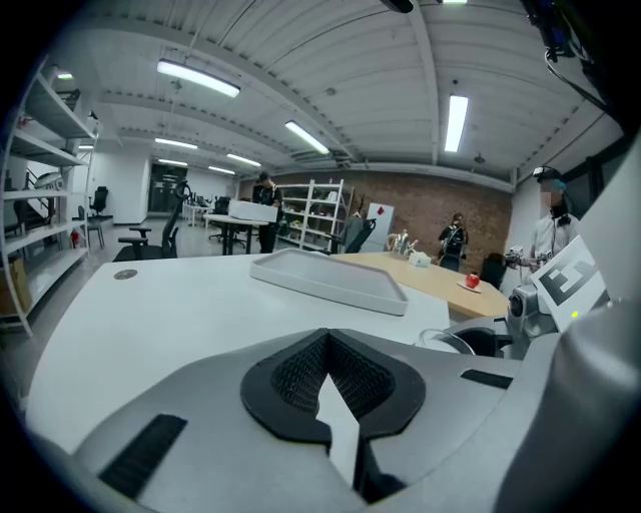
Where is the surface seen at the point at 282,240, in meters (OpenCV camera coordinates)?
(-1.406, -0.473, 4.979)

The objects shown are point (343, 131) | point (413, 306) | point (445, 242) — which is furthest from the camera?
point (343, 131)

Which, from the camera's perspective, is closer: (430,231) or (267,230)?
(267,230)

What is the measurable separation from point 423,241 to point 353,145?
2.827 meters

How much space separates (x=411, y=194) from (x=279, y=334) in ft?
12.935

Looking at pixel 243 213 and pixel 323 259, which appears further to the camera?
pixel 243 213

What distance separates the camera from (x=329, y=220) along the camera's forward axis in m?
4.409

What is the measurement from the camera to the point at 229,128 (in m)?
2.542

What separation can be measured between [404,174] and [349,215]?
5.820ft

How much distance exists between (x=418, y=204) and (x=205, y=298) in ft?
12.929

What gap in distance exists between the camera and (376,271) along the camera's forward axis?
1.745ft

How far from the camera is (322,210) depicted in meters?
4.387

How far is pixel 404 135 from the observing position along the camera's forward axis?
2244 millimetres

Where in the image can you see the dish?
[330,281]

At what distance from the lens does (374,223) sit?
82.21 inches

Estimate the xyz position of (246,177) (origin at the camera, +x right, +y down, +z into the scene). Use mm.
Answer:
(-3138, -3117, 5336)

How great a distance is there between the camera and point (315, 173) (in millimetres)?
4573

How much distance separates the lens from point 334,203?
385.4cm
